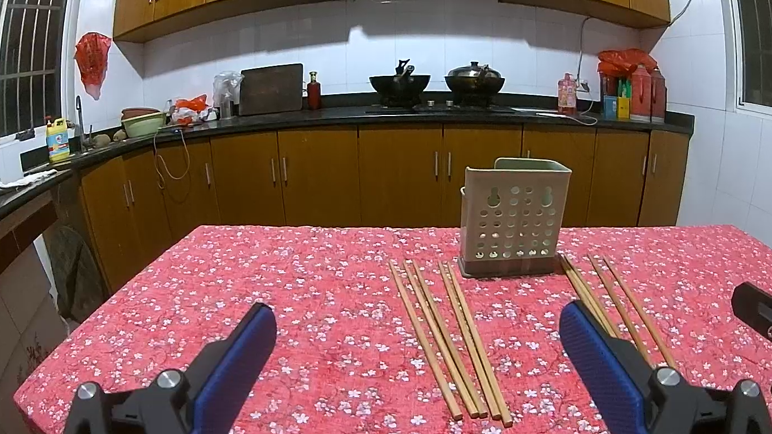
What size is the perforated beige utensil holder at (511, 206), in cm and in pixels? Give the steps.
Real size ≈ 15.6 cm
Opposite edges: (512, 275), (517, 158)
Size in pixels = √((517 - 512)² + (275 - 158)²) = 117 px
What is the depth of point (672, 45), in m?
1.58
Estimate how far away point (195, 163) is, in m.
1.45
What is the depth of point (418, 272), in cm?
44.0
